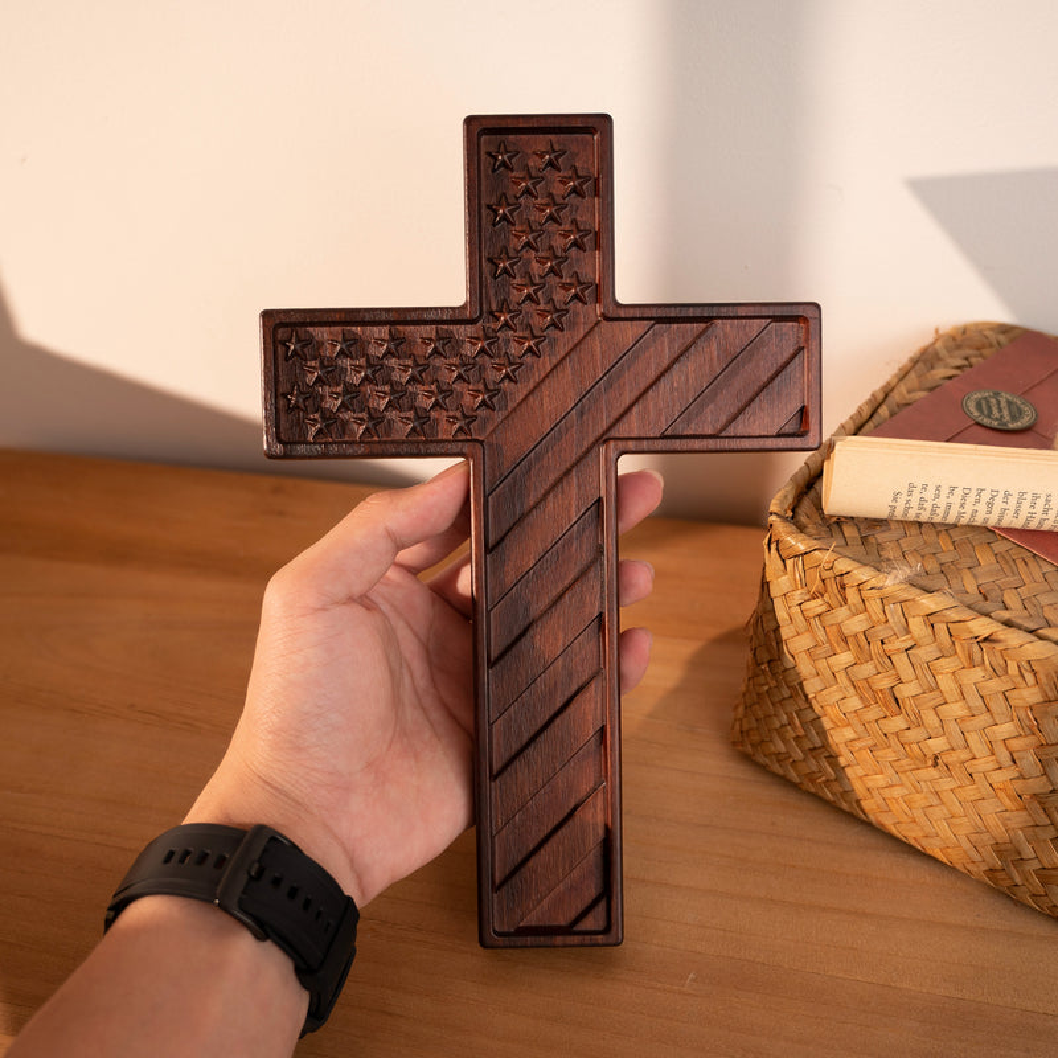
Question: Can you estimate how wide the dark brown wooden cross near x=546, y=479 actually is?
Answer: 7.6 inches

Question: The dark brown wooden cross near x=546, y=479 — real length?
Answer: 11.3 inches

